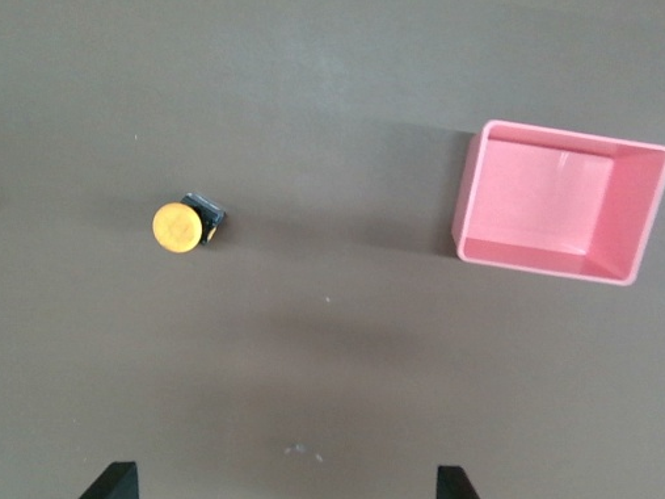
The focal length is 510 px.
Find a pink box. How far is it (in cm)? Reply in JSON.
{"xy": [556, 202], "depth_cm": 45.3}
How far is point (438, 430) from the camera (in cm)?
52.2
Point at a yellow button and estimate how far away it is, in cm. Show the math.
Position in the image: (179, 226)
Endpoints: (159, 209), (195, 245)
Apparent size = √((195 − 159)² + (245 − 209)²) = 51 px
True size ≈ 3.9 cm
Depth = focal length × true size ÷ apparent size = 510 × 3.9 ÷ 51 = 39.0 cm
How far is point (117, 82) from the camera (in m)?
0.438
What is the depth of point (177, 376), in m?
0.515
